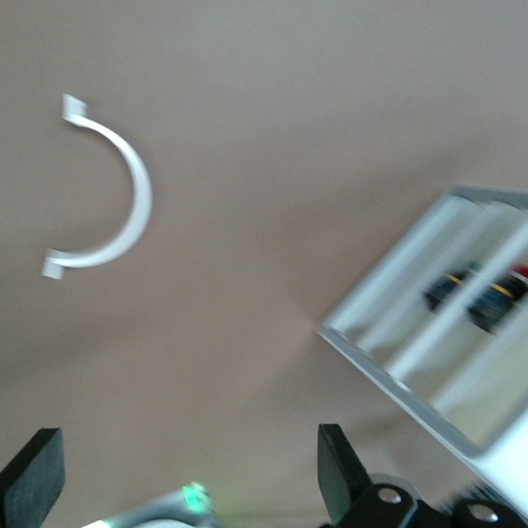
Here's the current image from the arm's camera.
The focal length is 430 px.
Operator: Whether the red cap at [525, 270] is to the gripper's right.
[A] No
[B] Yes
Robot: B
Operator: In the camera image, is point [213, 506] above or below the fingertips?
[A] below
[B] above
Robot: A
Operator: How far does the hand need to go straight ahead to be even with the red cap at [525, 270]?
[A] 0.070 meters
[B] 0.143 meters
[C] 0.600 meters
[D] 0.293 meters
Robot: D
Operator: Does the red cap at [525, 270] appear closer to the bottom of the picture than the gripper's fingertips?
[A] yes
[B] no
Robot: B
